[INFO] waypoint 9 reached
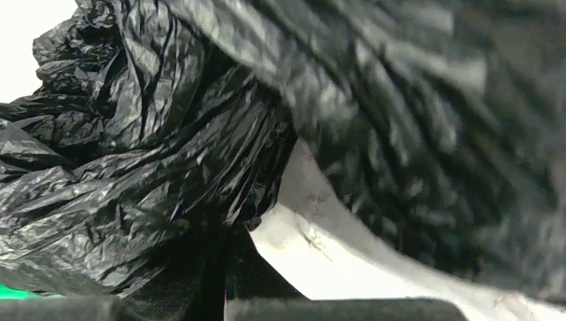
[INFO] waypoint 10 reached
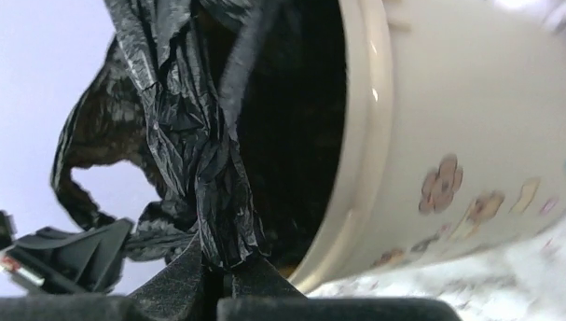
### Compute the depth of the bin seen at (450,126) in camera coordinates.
20.6 centimeters.

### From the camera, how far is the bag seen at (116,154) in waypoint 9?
11.4 centimeters.

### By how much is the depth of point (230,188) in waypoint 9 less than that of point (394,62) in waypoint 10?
6.5 centimeters.

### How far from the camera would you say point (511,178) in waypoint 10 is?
24.6 centimeters.

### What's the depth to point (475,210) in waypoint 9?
10.0 centimeters.

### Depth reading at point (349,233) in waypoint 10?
19.0 centimeters.

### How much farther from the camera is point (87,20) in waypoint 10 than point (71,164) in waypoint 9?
62.5 centimeters.

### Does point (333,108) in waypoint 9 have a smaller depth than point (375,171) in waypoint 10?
Yes.

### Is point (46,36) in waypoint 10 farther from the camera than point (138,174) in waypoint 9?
Yes.

